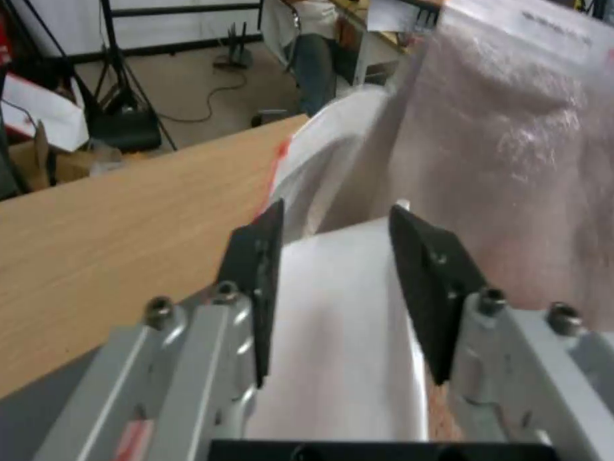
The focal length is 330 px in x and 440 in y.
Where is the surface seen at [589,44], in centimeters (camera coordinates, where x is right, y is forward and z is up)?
(20.3, 22.5, 10.0)

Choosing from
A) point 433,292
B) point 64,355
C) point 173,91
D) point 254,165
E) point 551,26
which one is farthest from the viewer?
point 173,91

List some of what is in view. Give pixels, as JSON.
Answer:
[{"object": "white bowl", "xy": [339, 323]}]

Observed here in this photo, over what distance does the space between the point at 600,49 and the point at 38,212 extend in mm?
654

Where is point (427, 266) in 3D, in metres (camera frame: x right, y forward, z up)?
(0.036, 0.096, -0.008)

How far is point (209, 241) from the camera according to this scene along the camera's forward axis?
1.621 feet

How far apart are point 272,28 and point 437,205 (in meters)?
1.651

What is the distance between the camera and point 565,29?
0.744 feet

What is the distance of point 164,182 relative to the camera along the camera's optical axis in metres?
0.550

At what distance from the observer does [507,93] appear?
25.1cm

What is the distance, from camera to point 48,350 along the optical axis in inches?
14.31

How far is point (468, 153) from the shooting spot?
0.288 metres

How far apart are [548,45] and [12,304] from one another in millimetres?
578

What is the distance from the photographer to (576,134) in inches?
9.44

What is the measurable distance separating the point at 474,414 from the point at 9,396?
439 mm

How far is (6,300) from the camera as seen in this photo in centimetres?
38.9

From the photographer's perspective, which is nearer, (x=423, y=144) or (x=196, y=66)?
(x=423, y=144)
